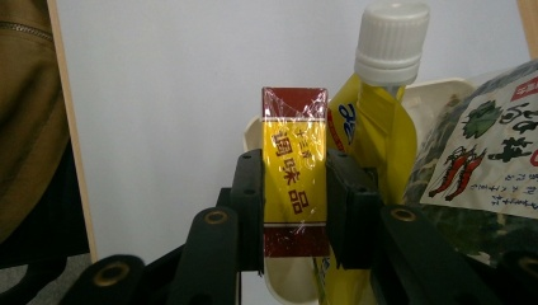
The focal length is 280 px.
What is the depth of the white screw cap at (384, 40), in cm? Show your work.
Actual size ≈ 2.3 cm
Edge pixels: (359, 37), (422, 47)
Size in pixels = √((422 - 359)² + (47 - 37)²) = 64 px
Distance from the camera = focal length · actual size / size in pixels = 280 · 2.3 / 64 = 10.1 cm
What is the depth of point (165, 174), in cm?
27.3
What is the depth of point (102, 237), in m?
0.263
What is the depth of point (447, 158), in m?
0.206
